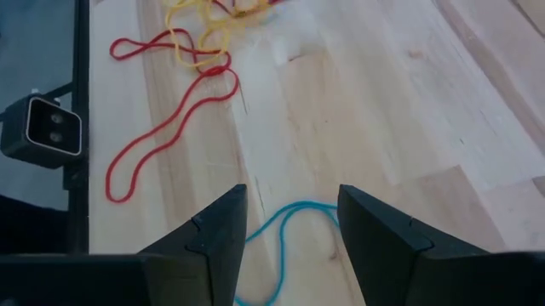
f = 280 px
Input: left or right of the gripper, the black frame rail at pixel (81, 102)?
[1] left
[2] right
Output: [1]
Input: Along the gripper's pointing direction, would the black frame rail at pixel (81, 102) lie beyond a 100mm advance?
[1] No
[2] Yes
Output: [2]
